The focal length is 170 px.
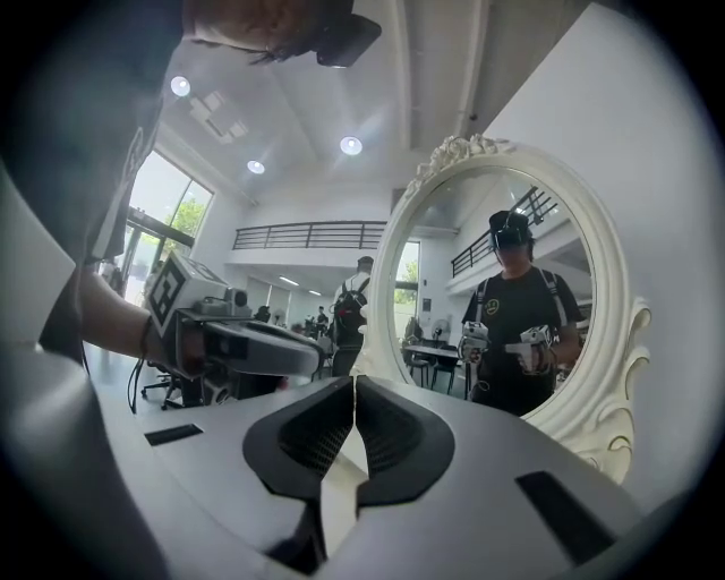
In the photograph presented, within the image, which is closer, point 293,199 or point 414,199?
point 414,199

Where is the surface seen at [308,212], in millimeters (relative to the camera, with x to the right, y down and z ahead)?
(-1079, -1536, 3086)

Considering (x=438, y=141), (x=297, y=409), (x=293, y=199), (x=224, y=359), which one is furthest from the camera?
(x=293, y=199)

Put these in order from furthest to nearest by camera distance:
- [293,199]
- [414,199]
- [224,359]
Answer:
[293,199] > [414,199] > [224,359]

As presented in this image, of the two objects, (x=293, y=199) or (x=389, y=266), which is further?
(x=293, y=199)

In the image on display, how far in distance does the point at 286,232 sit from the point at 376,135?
242.6 centimetres

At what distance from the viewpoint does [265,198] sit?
3.328m

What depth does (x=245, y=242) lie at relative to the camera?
3.238 m

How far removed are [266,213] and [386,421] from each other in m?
4.225

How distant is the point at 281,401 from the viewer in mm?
66

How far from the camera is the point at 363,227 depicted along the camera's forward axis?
114.57 inches

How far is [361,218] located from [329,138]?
155.9 cm

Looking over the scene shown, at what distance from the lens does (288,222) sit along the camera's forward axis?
10.247ft

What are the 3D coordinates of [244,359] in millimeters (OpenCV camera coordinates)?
(-91, 53, 109)

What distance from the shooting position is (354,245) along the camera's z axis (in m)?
2.893

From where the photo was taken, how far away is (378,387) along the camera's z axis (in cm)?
8.7

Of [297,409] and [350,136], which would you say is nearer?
[297,409]

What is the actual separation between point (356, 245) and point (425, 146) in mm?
2151

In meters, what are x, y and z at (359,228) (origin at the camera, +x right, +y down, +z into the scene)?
(-0.074, -1.110, 2.920)

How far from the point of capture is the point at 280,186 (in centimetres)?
326.0

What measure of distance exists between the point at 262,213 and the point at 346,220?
6.615ft

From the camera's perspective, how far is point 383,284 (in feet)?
1.411

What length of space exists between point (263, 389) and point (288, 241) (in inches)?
133.89
